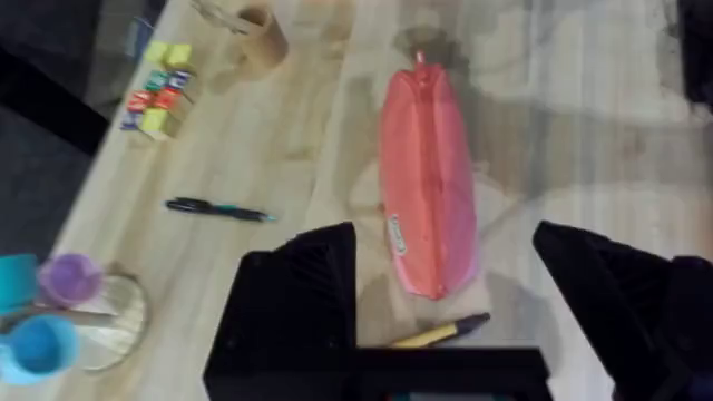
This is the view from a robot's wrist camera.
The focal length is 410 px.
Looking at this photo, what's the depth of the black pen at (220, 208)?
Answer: 18.7 in
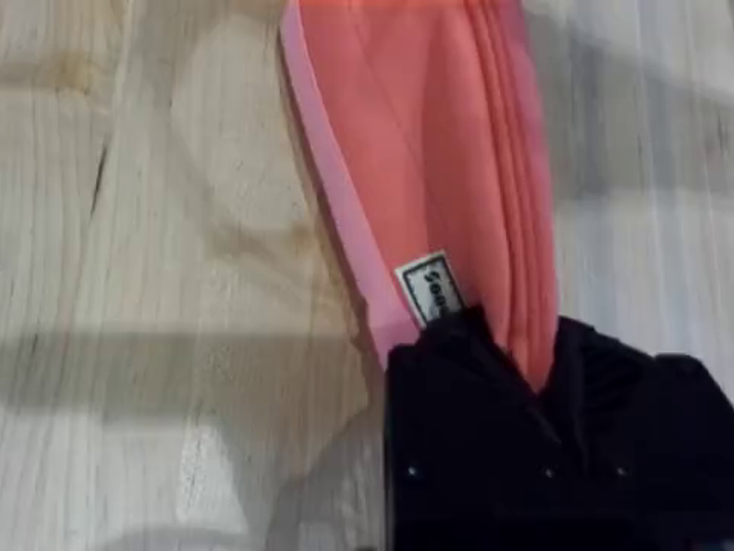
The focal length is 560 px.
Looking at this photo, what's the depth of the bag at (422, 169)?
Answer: 7.6 in
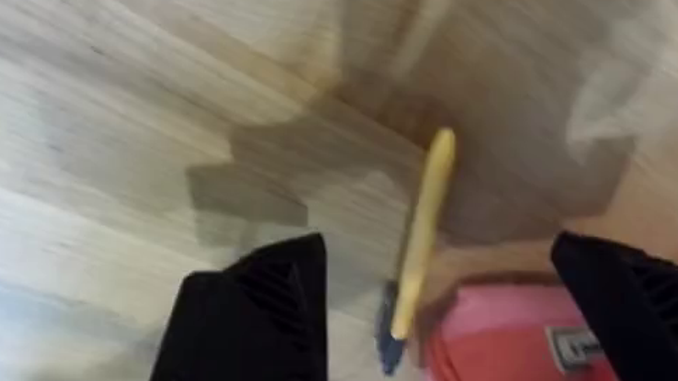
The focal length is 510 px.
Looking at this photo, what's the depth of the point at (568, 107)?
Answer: 8.0 in
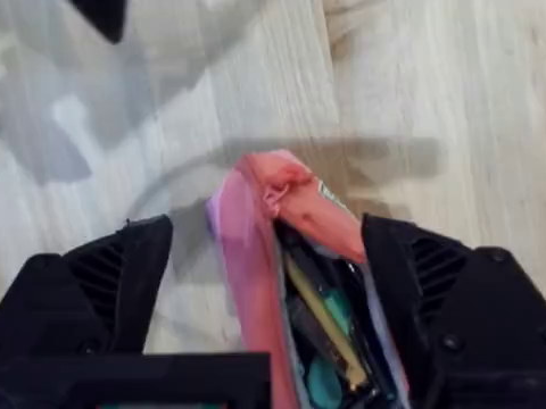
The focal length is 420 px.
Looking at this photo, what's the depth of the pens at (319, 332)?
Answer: 11.9 in
